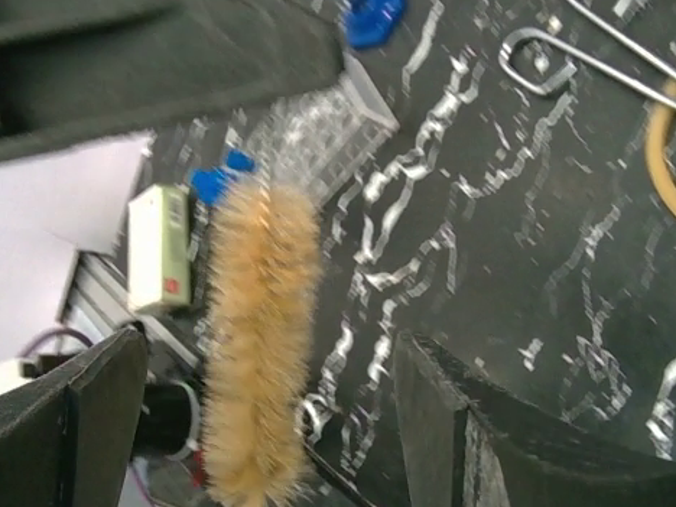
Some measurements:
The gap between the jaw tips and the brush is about 1.8 cm.
